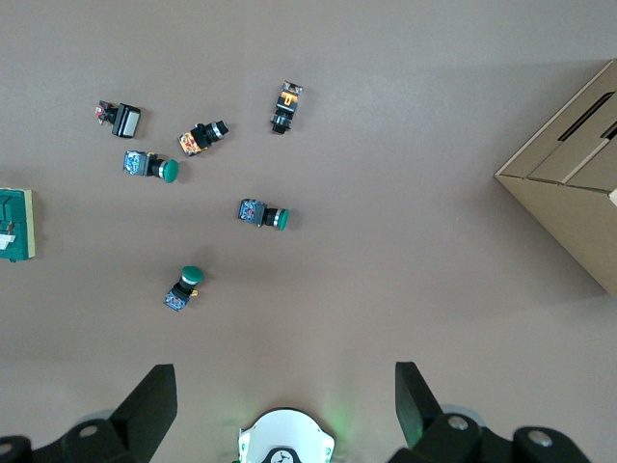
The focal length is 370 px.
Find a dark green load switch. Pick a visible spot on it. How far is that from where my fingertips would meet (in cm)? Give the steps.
Where the fingertips would meet: at (286, 368), depth ≈ 16.4 cm
Dark green load switch: at (15, 202), depth ≈ 61.1 cm
Forward = object depth − fingertip depth = 61.1 − 16.4 = 44.7 cm
Right of the fingertips ≈ -47.7 cm
Down from the fingertips ≈ -11.1 cm
Distance = √(forward² + right² + down²) = √(44.7² + (-47.7)² + (-11.1)²) = 66.3 cm
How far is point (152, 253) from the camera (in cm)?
66.0
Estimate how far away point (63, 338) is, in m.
0.703
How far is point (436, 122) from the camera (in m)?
0.600
